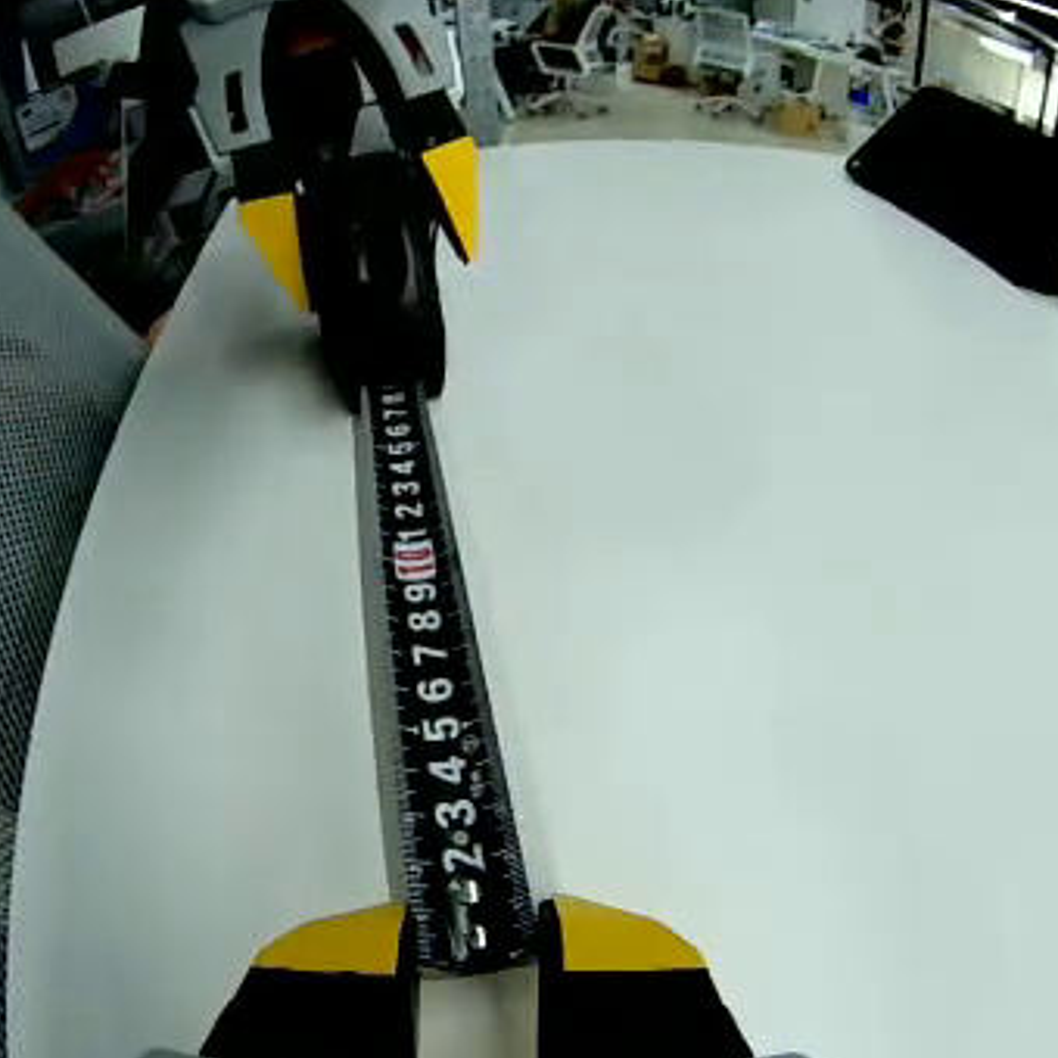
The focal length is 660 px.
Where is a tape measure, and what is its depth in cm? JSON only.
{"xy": [468, 900], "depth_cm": 11.3}
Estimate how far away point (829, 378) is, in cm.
23.2
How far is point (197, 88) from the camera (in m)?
0.181
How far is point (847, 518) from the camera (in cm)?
18.5
